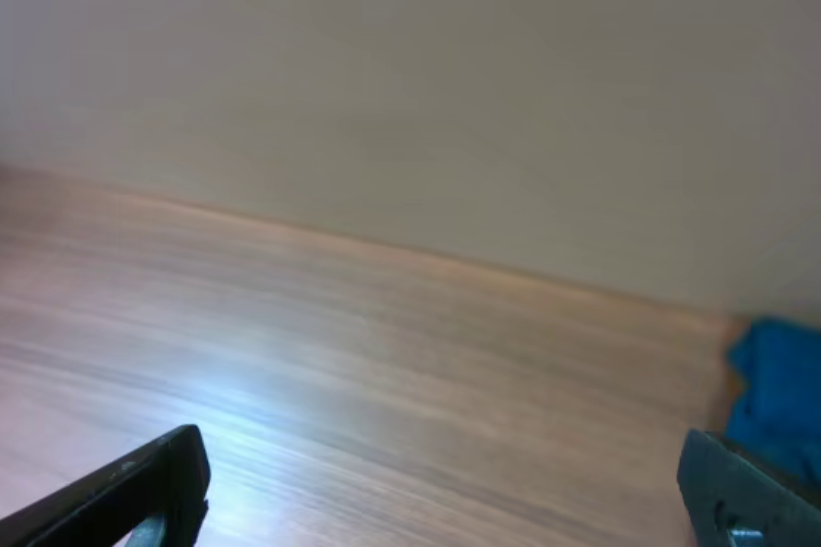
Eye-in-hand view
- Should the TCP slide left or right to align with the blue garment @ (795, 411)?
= right
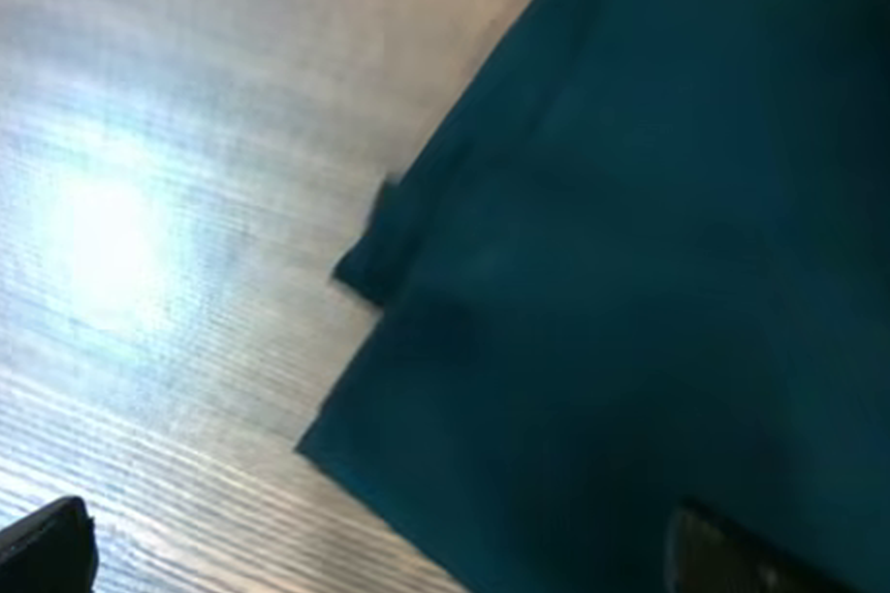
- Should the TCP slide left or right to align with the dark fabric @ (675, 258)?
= right
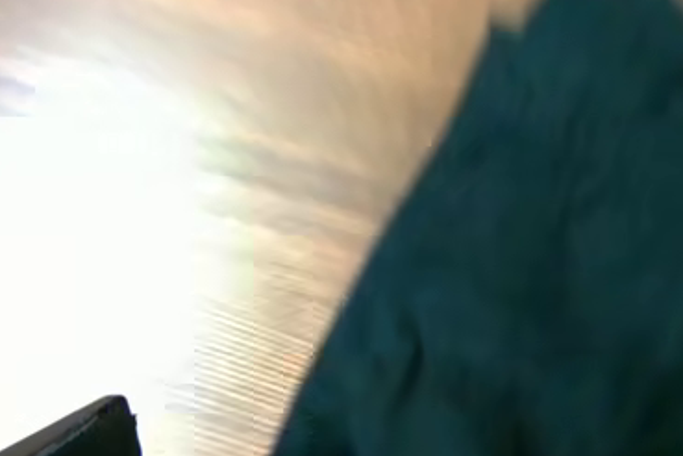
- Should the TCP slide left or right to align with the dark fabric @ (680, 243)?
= right
